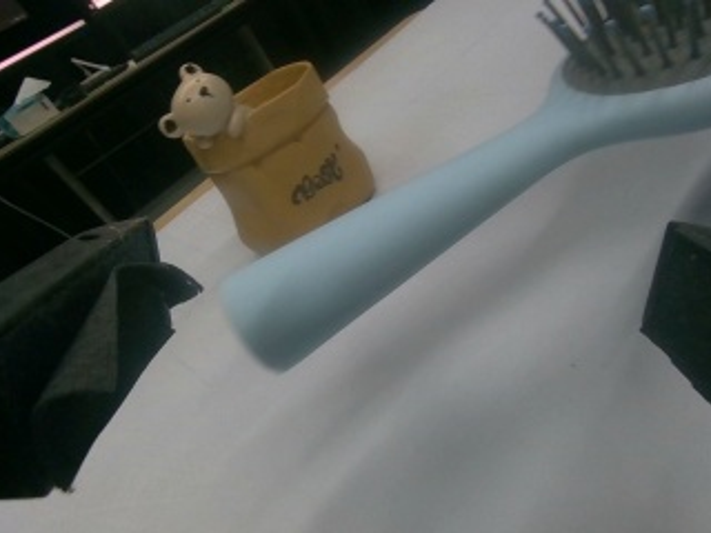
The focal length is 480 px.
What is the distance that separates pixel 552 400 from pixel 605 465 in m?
0.035

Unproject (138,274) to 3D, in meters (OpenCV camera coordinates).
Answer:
(-0.037, 0.001, 0.084)

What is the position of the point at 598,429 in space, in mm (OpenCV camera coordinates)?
(101, 68, 194)

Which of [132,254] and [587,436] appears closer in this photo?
[132,254]

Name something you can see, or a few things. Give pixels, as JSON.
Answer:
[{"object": "tan cup", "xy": [289, 161]}]

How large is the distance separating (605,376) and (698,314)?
0.143 meters

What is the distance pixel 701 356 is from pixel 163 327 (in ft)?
0.316

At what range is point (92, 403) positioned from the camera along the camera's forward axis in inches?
2.73

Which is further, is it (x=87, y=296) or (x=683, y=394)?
(x=683, y=394)

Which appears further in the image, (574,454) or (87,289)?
(574,454)

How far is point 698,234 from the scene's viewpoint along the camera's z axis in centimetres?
8.0

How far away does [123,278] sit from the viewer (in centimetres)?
8.0

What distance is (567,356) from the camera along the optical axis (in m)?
0.222

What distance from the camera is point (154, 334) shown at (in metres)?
0.089

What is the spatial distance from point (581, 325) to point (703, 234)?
0.533ft

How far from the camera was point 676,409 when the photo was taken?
183mm

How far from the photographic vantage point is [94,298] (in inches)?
2.95

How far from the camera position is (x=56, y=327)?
2.64 inches
